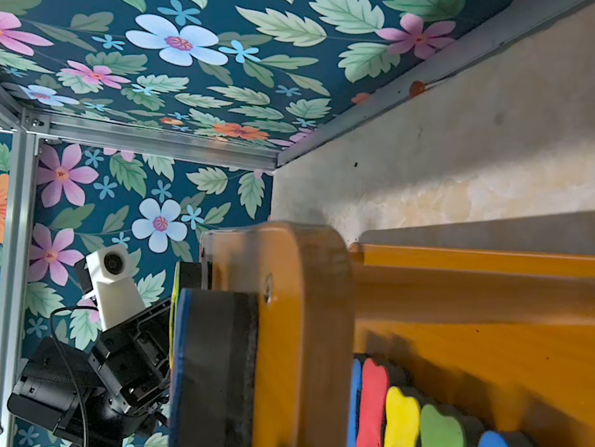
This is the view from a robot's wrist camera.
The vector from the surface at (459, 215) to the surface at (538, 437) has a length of 12.7 centimetres.
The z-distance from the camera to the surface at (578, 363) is 17.3 centimetres.
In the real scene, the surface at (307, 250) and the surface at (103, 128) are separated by 70.8 centimetres, point to point.
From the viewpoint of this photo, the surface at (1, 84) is 55.5 centimetres away.
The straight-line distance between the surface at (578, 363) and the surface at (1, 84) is 66.5 centimetres.
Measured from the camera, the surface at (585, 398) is 17.0 centimetres away.
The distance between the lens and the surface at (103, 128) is 70.2 centimetres.
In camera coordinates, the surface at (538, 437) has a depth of 18.7 centimetres.
